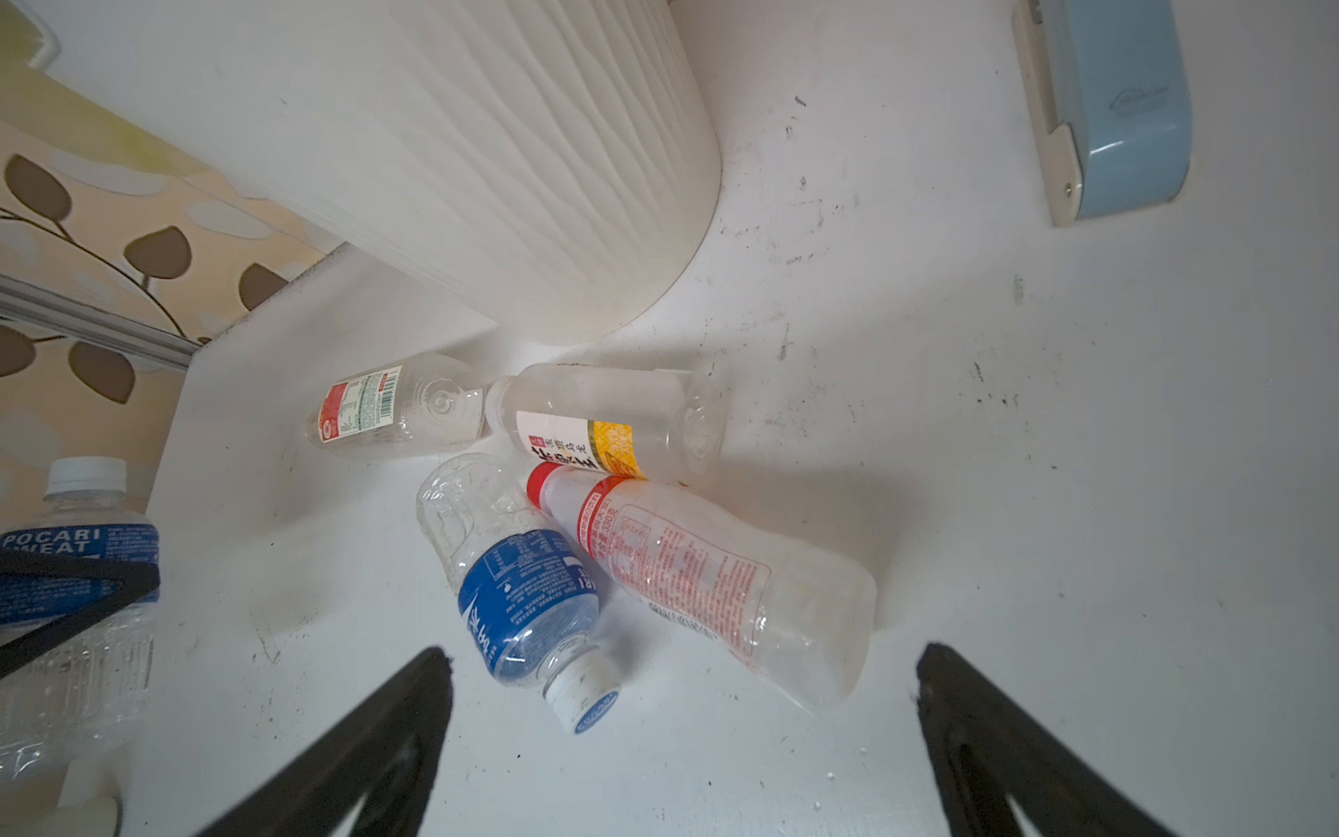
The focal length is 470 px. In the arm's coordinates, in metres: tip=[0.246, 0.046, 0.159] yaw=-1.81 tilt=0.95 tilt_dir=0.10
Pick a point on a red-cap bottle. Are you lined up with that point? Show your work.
Red-cap bottle: at (694, 572)
Going straight down, the gripper lands at: (786, 650)
Error right in the image ≈ -0.037 m
Error up in the image ≈ 0.027 m
Image right, in the arm's axes = (cos(yaw), sin(yaw)) = (cos(-1.81), sin(-1.81)) = (-0.237, -0.972)
Image up, in the arm's axes = (-sin(yaw), cos(yaw)) = (0.972, -0.237)
Move = error right * image right + error up * image up = -0.037 * (-0.237, -0.972) + 0.027 * (0.972, -0.237) = (0.035, 0.030) m
New position = tip + move = (0.246, 0.046) + (0.035, 0.030) = (0.281, 0.076) m
Length of the move = sqrt(0.035^2 + 0.030^2) = 0.046 m
Lined up (within 0.02 m)? 0.046 >= 0.02, so no
